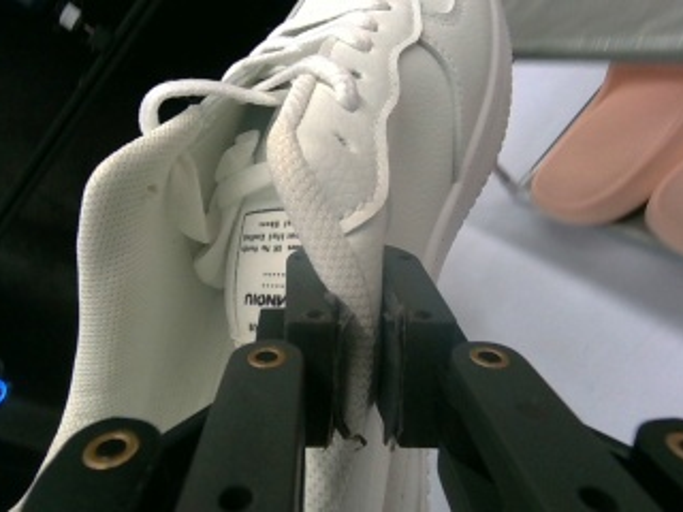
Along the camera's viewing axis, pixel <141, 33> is 101.2 cm out.
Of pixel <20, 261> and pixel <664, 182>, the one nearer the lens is pixel <664, 182>.
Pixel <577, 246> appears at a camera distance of 37.3 cm.
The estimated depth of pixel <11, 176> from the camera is 102.7 cm.
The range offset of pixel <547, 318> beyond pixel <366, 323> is 27.1 cm.
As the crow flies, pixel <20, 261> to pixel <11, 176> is 21.8 cm.
